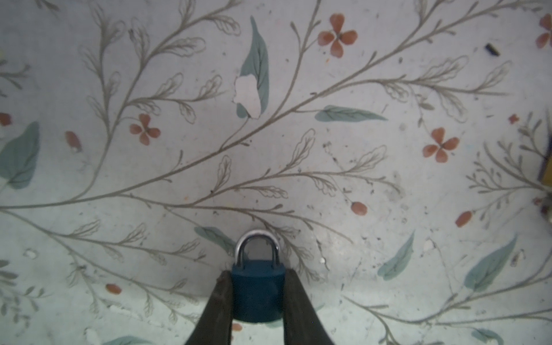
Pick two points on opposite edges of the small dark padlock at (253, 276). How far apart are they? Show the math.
Actual size ≈ 2.3 cm
Endpoints: (231, 276), (284, 276)
Apparent size = 284 - 231 = 53 px
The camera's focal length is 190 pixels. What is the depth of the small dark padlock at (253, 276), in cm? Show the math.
Distance = focal length · actual size / apparent size = 190 · 2.3 / 53 = 8.2 cm
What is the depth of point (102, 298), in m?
0.101
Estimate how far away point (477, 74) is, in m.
0.079
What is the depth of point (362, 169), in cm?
8.7
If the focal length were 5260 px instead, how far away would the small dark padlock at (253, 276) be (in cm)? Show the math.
Distance = focal length · actual size / apparent size = 5260 · 2.3 / 53 = 228.3 cm
